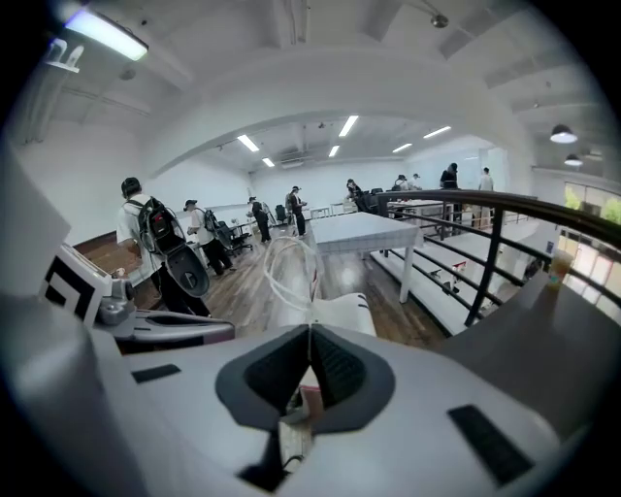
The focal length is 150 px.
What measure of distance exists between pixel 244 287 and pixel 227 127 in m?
2.24

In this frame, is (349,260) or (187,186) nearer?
(349,260)

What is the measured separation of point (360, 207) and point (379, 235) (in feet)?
6.66

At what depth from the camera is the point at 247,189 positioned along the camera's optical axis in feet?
18.54

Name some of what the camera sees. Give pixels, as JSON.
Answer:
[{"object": "white-and-pink bag", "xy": [334, 315]}]

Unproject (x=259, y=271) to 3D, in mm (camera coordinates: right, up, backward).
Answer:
(-911, -326, -2556)

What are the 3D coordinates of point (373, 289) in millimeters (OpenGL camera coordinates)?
(701, -409, -1546)

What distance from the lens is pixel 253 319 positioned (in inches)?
55.57

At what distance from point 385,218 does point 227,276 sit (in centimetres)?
274.6

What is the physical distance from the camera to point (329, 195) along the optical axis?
572.9 cm

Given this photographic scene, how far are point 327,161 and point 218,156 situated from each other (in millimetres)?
3987

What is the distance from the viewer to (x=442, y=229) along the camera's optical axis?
7.103 ft

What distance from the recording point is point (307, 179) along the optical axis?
5581mm

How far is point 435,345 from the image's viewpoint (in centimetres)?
77.0

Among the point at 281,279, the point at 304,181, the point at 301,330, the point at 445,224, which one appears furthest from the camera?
the point at 304,181

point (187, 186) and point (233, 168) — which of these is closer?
point (187, 186)

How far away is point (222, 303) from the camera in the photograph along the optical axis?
175.6 cm

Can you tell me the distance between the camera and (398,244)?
3.287 ft
